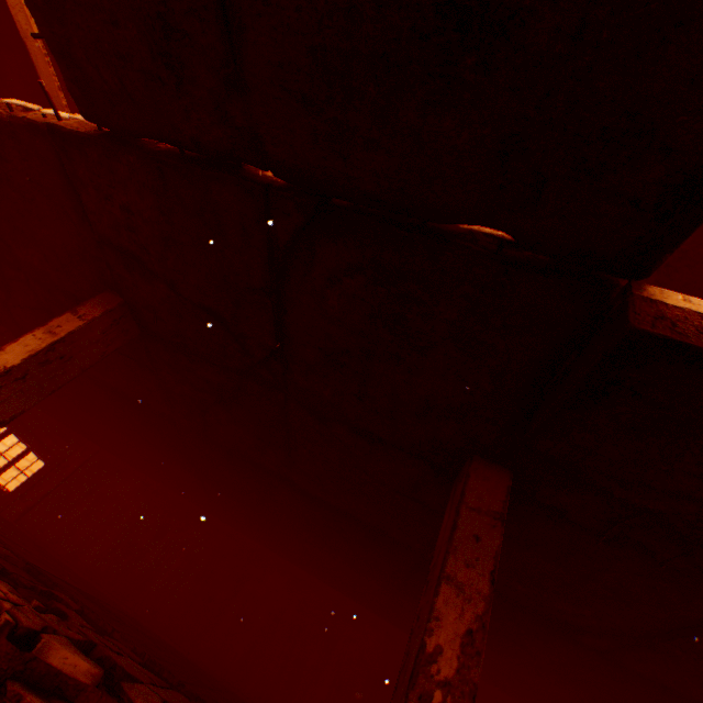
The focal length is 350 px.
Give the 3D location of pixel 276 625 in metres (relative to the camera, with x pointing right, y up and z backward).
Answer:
(-1.81, -6.60, -8.47)

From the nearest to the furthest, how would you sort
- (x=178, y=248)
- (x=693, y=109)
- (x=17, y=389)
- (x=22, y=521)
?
(x=693, y=109) < (x=178, y=248) < (x=17, y=389) < (x=22, y=521)

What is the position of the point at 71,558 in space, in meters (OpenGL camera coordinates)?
(-7.23, -5.35, -9.09)

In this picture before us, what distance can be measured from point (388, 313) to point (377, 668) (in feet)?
30.1

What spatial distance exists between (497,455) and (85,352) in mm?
4907

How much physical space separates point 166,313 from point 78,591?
4.68 metres

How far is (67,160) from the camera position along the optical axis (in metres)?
3.46

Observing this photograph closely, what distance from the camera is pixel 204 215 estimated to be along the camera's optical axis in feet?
10.1

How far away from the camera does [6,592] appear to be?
3000mm

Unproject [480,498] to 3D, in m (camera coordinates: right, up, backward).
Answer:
(1.14, -1.30, -3.12)

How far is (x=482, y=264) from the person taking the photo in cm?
232

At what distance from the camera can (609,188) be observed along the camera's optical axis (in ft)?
5.43

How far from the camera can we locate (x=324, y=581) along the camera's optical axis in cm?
916

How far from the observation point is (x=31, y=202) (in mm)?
4320

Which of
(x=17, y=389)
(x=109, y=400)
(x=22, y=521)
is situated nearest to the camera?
(x=17, y=389)

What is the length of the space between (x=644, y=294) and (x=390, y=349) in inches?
69.9

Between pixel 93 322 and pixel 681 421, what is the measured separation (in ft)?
18.4

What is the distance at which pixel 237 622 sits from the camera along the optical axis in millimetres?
8445

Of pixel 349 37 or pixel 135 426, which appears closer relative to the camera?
pixel 349 37

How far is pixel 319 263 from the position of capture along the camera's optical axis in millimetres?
2895

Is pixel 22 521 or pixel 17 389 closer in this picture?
pixel 17 389

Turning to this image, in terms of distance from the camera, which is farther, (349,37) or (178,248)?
(178,248)

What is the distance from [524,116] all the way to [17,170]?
213 inches
